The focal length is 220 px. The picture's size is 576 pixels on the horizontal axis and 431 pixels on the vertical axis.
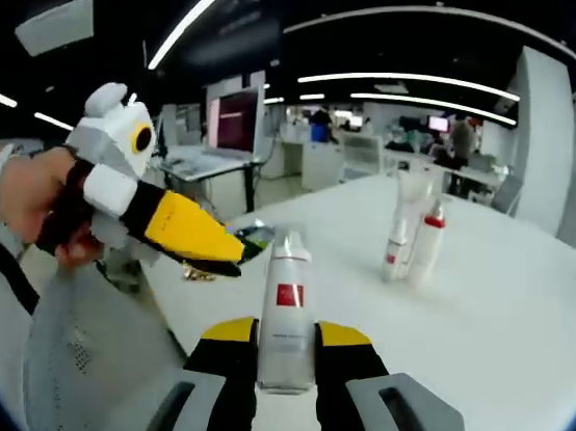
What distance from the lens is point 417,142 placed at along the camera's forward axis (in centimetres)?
335.8

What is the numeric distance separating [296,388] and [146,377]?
0.23 m

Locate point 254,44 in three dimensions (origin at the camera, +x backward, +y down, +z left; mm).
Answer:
(-490, -497, 97)

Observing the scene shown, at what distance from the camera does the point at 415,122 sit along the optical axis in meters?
3.62

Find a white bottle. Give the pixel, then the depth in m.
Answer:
(287, 314), 0.100 m

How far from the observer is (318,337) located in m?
0.10

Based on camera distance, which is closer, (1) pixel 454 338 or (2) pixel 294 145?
(1) pixel 454 338

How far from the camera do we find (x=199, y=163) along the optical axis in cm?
67.4

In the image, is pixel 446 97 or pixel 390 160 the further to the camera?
pixel 446 97

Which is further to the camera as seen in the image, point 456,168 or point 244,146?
point 456,168

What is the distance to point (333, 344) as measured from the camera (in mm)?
82

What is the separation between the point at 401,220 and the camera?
311 mm

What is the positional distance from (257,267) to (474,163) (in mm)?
3909

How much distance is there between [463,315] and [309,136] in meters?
3.01

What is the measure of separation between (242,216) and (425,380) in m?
0.55

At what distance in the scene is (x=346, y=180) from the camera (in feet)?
6.79

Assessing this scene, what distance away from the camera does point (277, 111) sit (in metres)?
4.07

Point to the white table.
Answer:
(524,303)

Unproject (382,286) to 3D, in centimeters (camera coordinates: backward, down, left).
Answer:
(-33.9, 12.0, -16.1)
